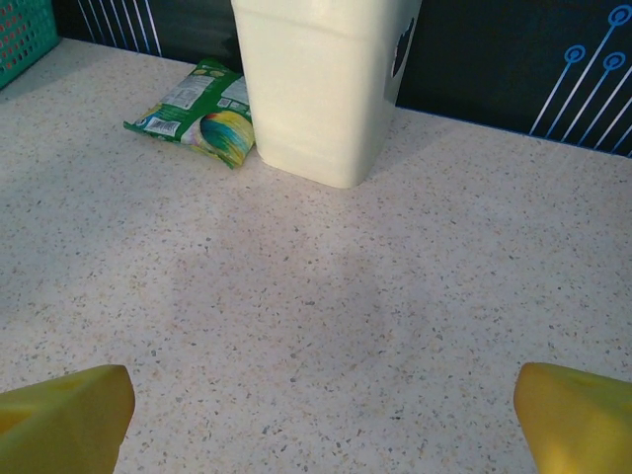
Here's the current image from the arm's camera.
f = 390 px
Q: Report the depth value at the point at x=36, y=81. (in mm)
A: 474 mm
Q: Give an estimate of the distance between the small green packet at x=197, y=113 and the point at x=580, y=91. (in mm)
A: 406 mm
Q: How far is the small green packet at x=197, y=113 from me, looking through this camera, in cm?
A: 41 cm
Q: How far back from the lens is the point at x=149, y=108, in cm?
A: 45 cm
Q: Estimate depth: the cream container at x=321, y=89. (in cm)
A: 30 cm
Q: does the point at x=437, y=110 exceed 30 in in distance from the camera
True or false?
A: false
